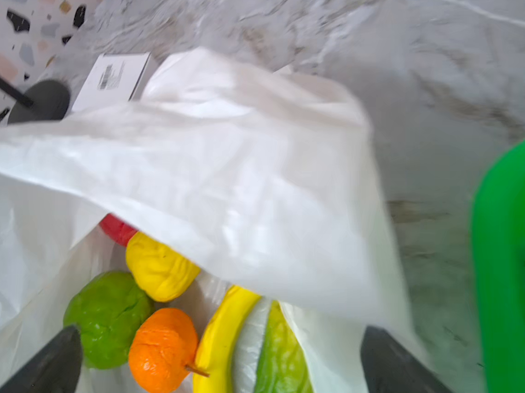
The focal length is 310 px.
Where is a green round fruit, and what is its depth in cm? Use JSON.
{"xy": [110, 308], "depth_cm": 25.2}
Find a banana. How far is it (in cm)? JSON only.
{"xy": [211, 390], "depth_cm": 23.5}
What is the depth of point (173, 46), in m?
0.472
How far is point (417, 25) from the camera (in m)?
0.341
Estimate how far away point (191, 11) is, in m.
0.493
